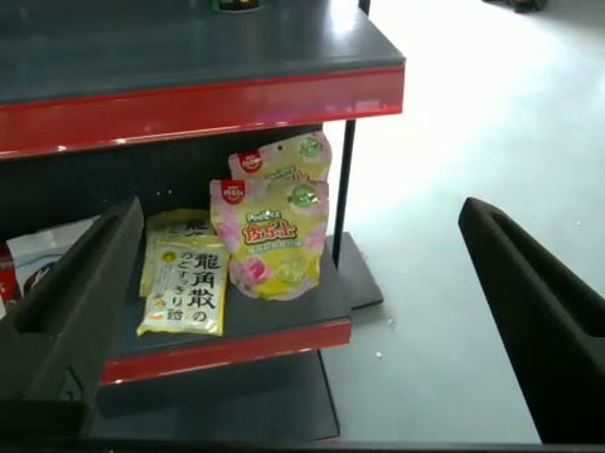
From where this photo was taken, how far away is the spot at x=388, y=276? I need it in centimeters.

146.6 centimeters, roughly.

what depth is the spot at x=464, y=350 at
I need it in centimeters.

I'd estimate 130.6 centimeters.

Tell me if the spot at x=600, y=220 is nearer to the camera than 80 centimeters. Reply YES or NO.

NO

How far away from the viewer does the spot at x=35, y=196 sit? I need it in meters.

It's roughly 0.723 meters from the lens.

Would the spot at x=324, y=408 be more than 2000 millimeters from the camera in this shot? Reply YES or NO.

NO

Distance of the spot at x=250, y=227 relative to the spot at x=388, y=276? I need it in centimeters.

It comes to 95.2 centimeters.

